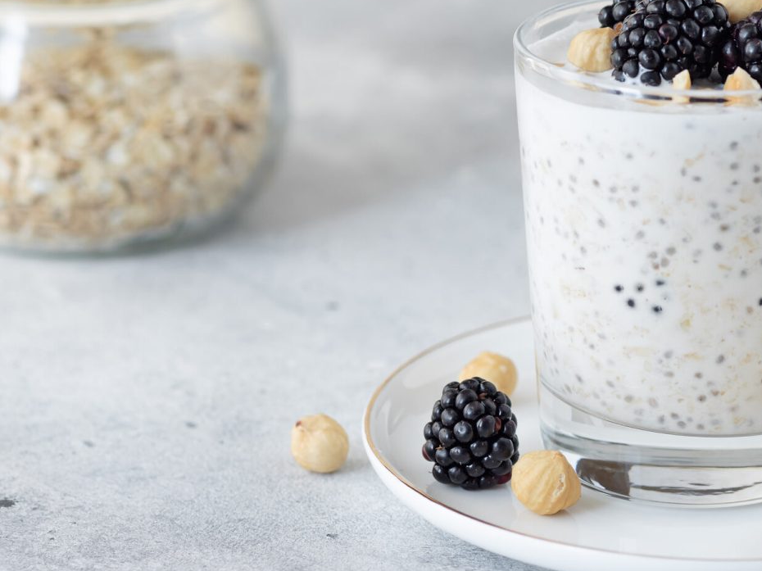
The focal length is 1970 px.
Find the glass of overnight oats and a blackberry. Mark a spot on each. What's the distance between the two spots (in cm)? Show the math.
Glass of overnight oats: at (696, 224), depth ≈ 41.1 cm
Blackberry: at (669, 34), depth ≈ 40.5 cm
Gap across the image ≈ 3.9 cm
Depth gap = 41.1 − 40.5 = 0.6 cm
Total distance = √(gap across the image² + depth gap²) = √(3.9² + 0.6²) = 3.9 cm
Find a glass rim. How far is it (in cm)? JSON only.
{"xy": [695, 93], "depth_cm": 40.1}
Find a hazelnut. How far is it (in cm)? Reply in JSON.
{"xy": [545, 482], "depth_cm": 42.3}
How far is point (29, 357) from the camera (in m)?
0.559
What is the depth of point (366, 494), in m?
0.466
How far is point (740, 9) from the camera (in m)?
0.420
